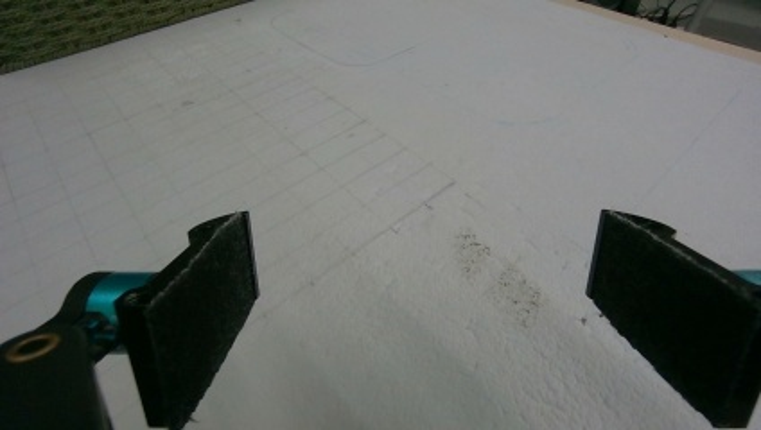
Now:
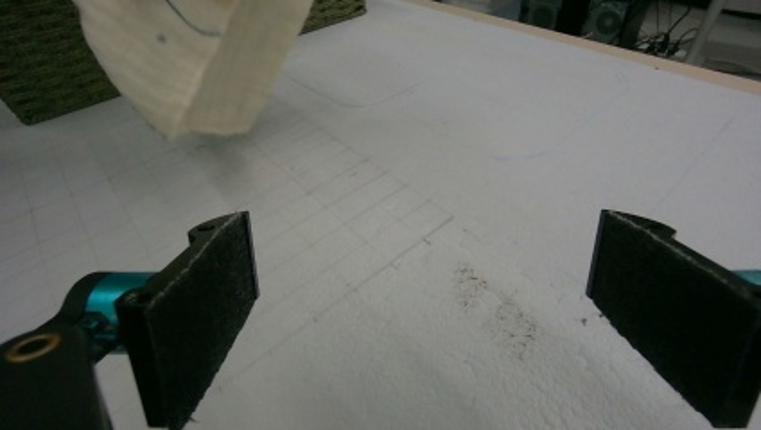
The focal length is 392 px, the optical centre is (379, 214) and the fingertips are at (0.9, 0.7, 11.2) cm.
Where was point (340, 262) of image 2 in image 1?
[337, 225]
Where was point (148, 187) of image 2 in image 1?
[131, 143]
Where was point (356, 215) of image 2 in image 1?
[354, 178]
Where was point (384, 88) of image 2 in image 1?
[383, 48]
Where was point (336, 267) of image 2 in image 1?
[333, 230]
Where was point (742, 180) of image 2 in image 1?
[748, 151]
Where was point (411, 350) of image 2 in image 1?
[412, 315]
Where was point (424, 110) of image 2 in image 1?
[425, 71]
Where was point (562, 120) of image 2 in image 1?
[568, 87]
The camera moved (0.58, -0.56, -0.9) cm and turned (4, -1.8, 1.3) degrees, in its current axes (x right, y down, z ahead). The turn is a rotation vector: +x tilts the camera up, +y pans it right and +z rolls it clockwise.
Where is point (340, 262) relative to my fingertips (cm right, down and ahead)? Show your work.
In image 1: (337, 225)
Lens distortion: small
With the camera's turn undone = (337, 225) rotated by (-4, 1.8, -1.3) degrees = (350, 253)
Shift in x = 350 - 340 = 10 px
Pixels from centre = 350 - 379 = -29 px
Depth = (focal length × move right - pixels from centre × move ahead) / shift = (392 × 0.58 - (-29) × (-0.9)) / 10 = (227.36 - 26.1) / 10 = 201.26 / 10 = 20.1 cm
Right of the camera = (x - centre x) × depth / focal length = (340 - 379) × 20.1 / 392 = -2.0 cm
Down from the camera = (y - centre y) × depth / focal length = (262 - 214) × 20.1 / 392 = 2.5 cm
Offset = (right, down, depth) - fingertips = (-2.0, 2.5, 20.1) - (0.9, 0.7, 11.2) = (-2.9, 1.8, 8.9) cm
If I closed now, would that point be between the fingertips? no
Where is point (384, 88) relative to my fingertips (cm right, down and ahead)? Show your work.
In image 1: (383, 48)
Lens distortion: small
With the camera's turn undone = (383, 48) rotated by (-4, 1.8, -1.3) degrees = (392, 79)
Shift in y = 79 - 88 = -9 px, too small to triangulate
Depth by eye ≈ 34.3 cm
Right of the camera = (x - centre x) × depth / focal length = (384 - 379) × 34.3 / 392 = 0.4 cm
Down from the camera = (y - centre y) × depth / focal length = (88 - 214) × 34.3 / 392 = -11.0 cm
Offset = (right, down, depth) - fingertips = (0.4, -11.0, 34.3) - (0.9, 0.7, 11.2) = (-0.5, -11.7, 23.1) cm
If I closed now, would that point be between the fingertips? no
